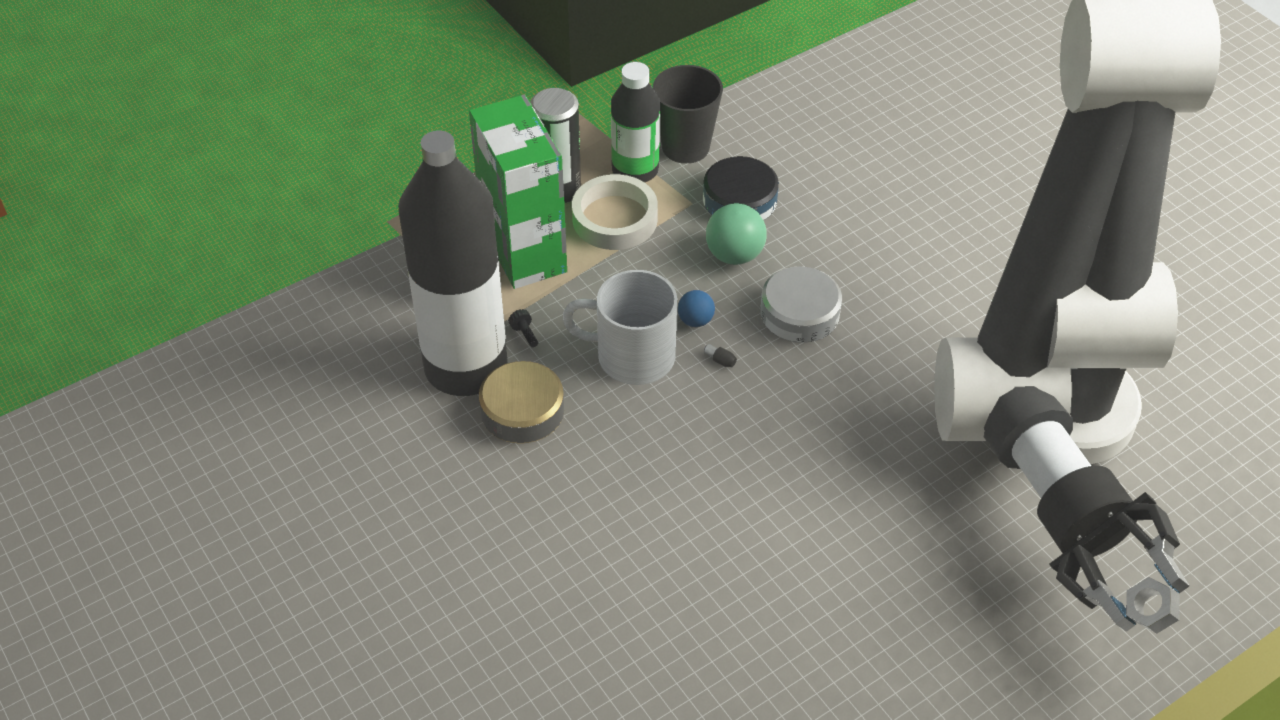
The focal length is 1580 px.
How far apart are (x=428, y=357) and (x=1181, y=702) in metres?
0.957

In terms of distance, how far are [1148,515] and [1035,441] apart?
0.404ft

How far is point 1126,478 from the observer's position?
156.4 cm

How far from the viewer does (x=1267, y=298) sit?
171.8 cm

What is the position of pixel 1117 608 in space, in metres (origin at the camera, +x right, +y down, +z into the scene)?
(0.410, 0.213, 1.356)

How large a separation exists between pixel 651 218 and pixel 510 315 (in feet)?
0.674

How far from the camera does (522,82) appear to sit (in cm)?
308.6

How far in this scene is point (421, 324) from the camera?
1.566 meters

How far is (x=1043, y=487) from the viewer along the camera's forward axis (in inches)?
56.52

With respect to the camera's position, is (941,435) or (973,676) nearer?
(973,676)

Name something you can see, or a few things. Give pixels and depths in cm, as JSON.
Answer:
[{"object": "bolt", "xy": [522, 324], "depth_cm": 166.9}]

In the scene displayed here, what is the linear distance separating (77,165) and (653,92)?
1582 mm

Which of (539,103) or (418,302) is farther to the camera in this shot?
(539,103)

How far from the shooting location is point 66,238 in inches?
110.66

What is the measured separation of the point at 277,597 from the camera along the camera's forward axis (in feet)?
4.834

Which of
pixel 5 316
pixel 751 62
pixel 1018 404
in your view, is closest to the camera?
pixel 1018 404

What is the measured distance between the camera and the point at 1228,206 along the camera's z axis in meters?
1.809

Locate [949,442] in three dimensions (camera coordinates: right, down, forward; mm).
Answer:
(312, 83, 1591)
